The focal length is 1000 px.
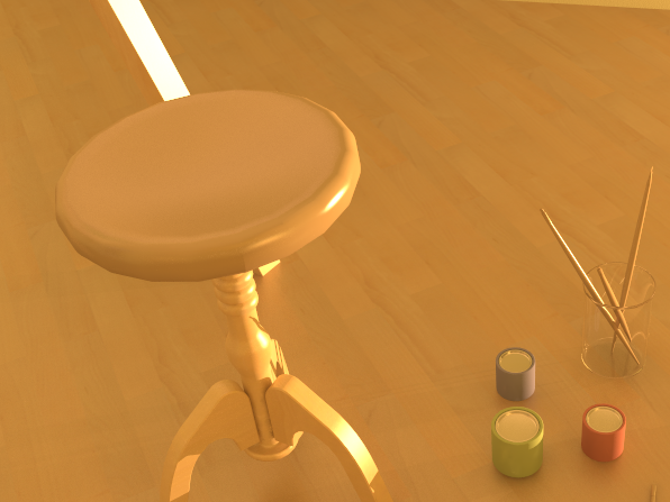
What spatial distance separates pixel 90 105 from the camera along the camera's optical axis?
97.5 inches

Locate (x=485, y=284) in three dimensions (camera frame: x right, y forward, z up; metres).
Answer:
(0.27, 1.76, -0.06)

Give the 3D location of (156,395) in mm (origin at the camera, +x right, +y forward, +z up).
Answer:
(-291, 1630, -237)

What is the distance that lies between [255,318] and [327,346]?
16.6 inches

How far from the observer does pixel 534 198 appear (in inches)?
76.6

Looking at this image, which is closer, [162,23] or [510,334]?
[510,334]

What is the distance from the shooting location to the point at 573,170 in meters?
2.01

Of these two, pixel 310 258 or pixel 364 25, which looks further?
pixel 364 25

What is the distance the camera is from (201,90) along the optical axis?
8.11 ft

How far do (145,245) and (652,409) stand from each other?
33.5 inches

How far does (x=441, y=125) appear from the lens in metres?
2.21

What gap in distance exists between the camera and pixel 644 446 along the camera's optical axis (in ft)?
4.68

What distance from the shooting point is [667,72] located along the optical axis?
228cm

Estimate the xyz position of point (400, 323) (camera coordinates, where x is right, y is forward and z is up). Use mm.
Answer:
(113, 1699, -125)

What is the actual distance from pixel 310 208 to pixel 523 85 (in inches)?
54.7

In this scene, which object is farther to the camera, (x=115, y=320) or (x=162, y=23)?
(x=162, y=23)

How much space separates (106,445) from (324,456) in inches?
13.7

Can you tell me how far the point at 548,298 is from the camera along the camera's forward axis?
5.60 ft

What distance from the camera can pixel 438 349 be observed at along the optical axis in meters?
1.64

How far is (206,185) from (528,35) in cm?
158

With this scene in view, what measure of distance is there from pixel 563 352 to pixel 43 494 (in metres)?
0.84

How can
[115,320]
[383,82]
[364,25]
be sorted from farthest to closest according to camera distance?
[364,25]
[383,82]
[115,320]

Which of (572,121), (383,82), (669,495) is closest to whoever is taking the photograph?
(669,495)
